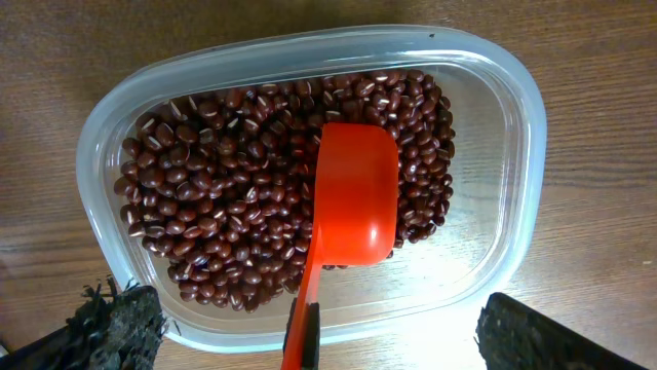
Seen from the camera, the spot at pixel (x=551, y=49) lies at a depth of 18 cm.
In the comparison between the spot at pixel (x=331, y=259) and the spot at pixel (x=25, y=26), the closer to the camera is the spot at pixel (x=331, y=259).
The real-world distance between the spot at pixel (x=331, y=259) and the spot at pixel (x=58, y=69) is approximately 16 cm.
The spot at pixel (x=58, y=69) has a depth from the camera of 16 cm.
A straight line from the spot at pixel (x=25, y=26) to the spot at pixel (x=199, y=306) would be 15 cm long.
